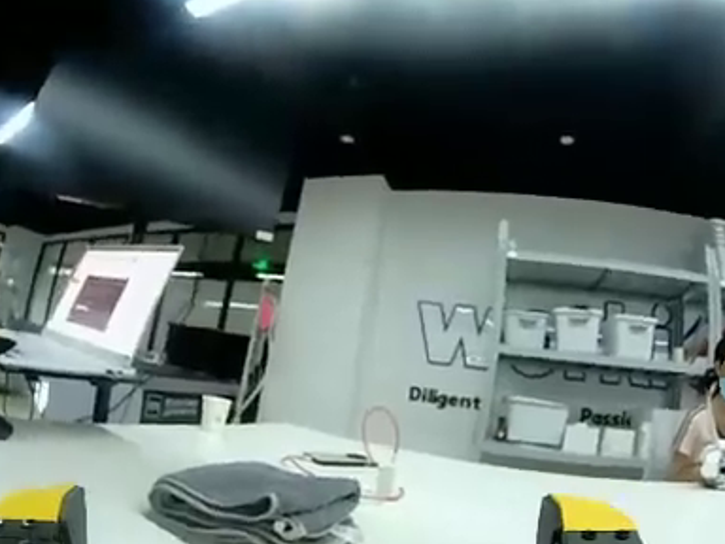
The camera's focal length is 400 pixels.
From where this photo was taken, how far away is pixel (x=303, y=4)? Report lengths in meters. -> 1.823 meters
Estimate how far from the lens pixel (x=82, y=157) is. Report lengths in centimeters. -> 60.4 centimeters
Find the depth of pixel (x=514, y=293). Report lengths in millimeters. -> 2736 millimeters
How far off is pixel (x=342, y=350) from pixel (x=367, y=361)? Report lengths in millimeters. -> 248 millimeters
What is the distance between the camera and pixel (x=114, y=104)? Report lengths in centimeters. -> 66.1 centimeters
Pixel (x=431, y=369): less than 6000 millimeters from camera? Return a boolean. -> true
